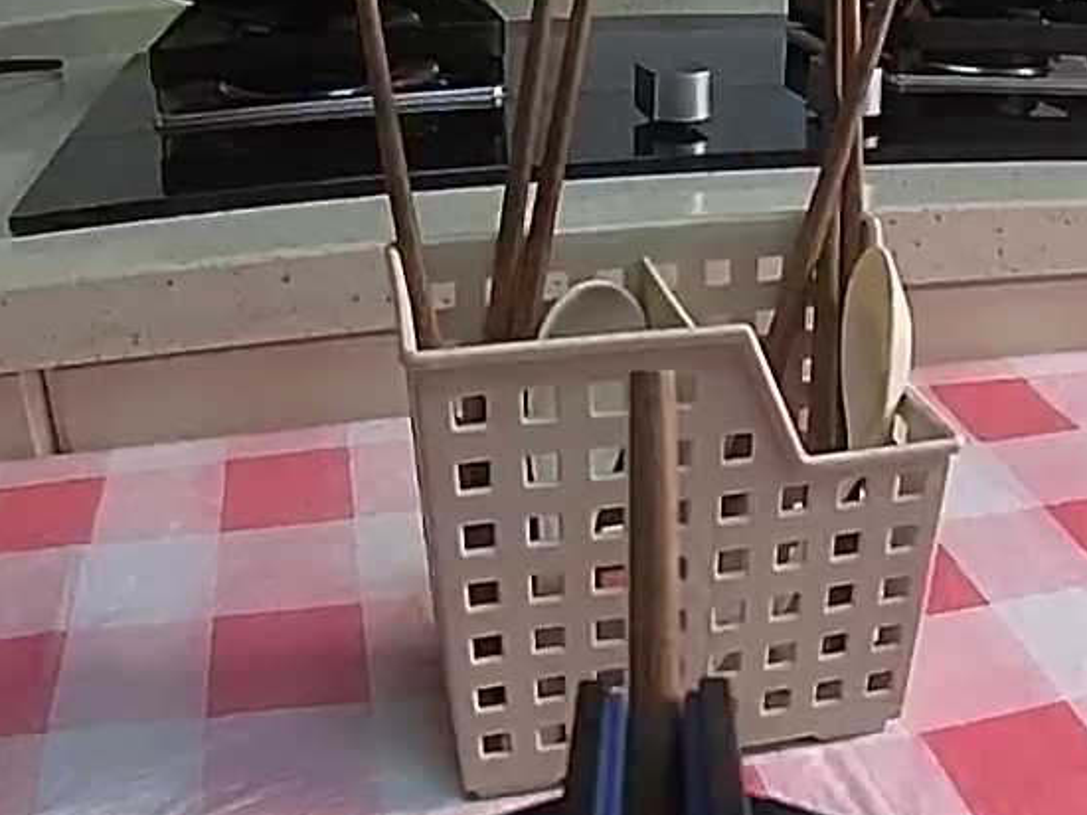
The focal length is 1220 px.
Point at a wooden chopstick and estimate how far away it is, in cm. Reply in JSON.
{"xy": [556, 141], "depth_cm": 33.9}
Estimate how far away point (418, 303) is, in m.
0.341
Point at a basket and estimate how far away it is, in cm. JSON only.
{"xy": [809, 560], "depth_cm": 33.3}
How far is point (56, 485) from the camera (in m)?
0.498
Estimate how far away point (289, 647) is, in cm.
40.9
